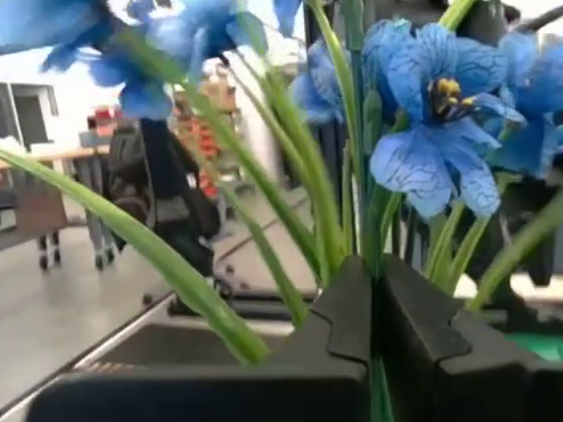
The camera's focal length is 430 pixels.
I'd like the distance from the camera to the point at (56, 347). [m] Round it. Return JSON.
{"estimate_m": 2.79}
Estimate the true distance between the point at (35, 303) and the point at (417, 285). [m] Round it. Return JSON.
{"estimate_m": 4.06}
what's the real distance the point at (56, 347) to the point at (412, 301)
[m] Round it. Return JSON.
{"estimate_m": 3.16}
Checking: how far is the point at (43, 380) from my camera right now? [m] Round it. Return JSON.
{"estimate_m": 2.43}
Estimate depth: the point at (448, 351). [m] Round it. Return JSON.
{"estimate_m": 0.06}
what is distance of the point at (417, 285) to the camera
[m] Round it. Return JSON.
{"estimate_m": 0.08}
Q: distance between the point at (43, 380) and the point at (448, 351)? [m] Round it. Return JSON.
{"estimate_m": 2.84}
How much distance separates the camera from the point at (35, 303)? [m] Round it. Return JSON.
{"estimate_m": 3.58}
